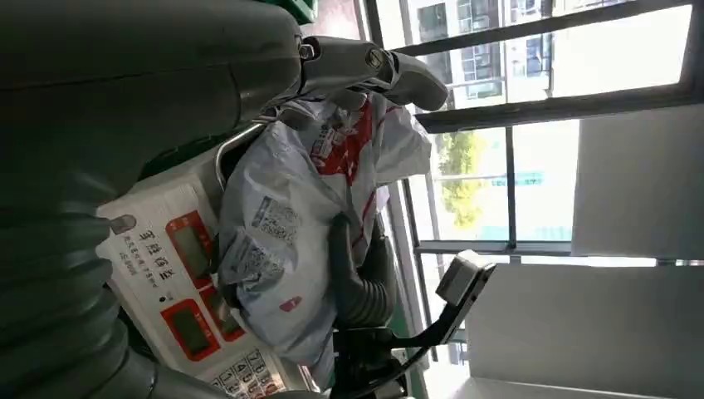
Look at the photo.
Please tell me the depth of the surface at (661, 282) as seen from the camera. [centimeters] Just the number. 210.6
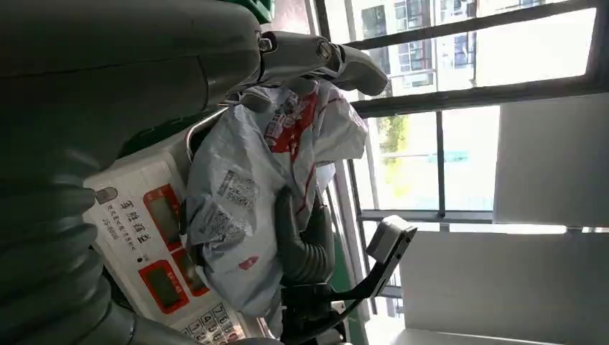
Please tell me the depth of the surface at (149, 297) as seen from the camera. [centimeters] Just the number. 36.2
